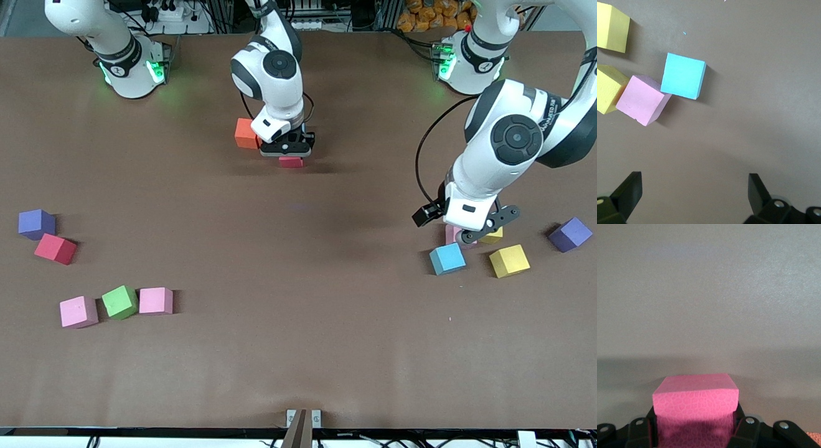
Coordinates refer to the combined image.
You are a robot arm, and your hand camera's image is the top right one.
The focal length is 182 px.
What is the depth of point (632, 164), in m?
0.385
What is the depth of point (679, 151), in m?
0.373
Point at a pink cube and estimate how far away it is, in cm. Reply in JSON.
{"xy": [643, 100], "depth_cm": 29.4}
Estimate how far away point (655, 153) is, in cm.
37.7
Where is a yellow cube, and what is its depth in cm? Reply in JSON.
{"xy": [599, 87], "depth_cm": 29.0}
